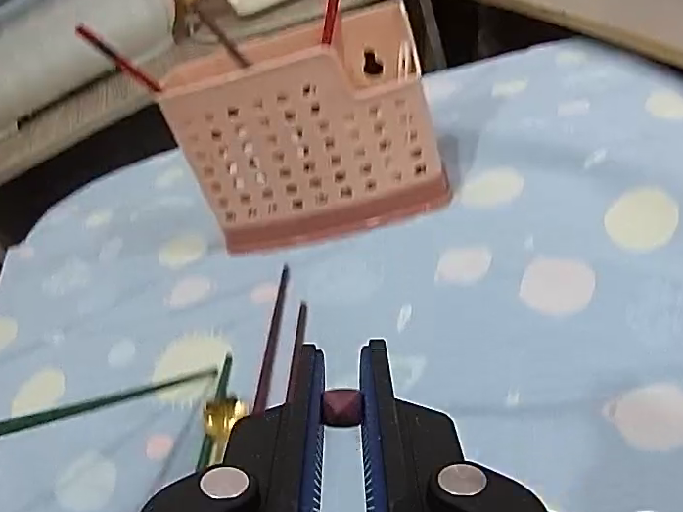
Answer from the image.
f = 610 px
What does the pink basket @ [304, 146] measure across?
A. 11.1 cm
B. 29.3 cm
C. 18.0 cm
C.

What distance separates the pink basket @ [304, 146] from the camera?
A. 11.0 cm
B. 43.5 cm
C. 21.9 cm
B.

